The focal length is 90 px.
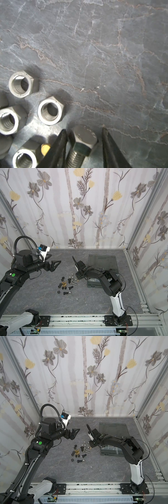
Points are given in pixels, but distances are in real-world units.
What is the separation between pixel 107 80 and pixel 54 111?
6.2 cm

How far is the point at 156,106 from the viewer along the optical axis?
9.5 centimetres

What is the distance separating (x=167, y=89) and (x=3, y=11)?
185mm

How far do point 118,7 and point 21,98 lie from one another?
0.13 metres

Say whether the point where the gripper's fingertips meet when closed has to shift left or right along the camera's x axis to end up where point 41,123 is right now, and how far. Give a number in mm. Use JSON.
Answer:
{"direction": "left", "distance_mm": 48}

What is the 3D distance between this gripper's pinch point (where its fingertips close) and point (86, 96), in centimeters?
3.8

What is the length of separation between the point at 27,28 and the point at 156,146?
17.3 centimetres

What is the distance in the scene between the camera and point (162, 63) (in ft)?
0.31

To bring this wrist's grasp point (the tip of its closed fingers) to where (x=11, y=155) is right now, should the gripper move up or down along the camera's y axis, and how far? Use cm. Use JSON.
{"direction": "down", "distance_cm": 2.4}

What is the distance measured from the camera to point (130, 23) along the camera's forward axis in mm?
94

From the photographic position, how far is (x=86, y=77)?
9.7cm

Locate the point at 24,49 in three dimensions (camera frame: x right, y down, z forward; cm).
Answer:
(-6.3, -3.4, 9.8)

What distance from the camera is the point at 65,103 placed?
96 millimetres

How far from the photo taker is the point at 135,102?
96mm

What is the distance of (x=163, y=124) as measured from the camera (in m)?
0.10

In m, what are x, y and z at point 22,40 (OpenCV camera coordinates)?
(-0.065, -0.043, 0.098)

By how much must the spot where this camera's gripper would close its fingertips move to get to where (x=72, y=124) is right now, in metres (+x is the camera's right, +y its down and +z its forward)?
(-0.014, -0.010, 0.003)

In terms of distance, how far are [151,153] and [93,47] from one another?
0.374 feet

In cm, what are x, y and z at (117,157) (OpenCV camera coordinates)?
(2.2, 4.5, 6.3)

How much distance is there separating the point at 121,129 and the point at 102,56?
0.234 ft

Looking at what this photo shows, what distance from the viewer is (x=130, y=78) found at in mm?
95

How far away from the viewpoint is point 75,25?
9.6 centimetres
